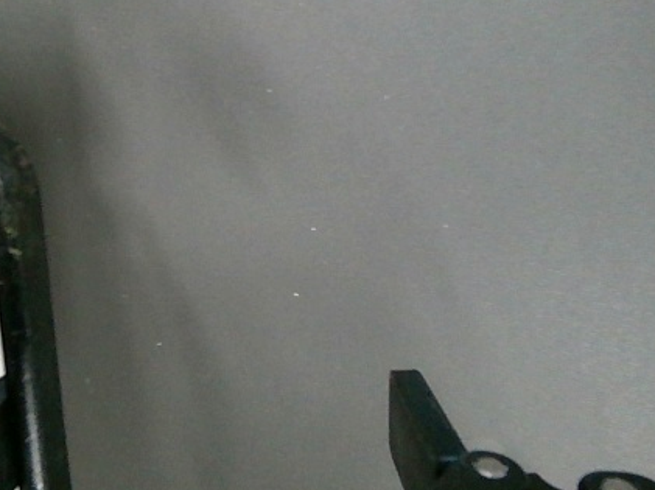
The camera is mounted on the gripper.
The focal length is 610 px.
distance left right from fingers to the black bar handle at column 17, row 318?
Should be 3.7 cm to the left.
